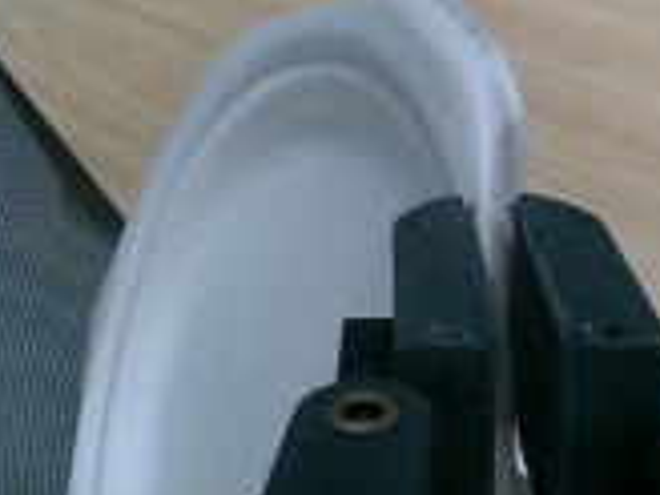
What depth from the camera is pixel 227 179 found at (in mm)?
217

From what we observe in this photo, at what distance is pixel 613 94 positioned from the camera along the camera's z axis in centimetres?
41.7

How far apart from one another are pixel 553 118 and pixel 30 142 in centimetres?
24.0

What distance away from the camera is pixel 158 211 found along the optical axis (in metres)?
0.228

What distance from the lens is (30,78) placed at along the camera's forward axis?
53.7 centimetres

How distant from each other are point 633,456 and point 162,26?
491 mm

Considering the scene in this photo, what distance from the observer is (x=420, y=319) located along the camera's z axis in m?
0.082

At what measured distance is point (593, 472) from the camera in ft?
0.259

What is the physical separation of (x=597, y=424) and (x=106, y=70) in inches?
19.09

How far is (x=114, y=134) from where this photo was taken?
0.494m

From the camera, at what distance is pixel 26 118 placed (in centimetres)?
31.5

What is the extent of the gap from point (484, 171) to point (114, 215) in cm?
27.5

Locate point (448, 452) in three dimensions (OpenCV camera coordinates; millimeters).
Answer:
(11, 19, 80)

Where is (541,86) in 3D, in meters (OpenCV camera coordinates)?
(0.107, -0.081, 0.431)

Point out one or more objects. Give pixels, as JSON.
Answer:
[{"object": "plate", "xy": [267, 283]}]
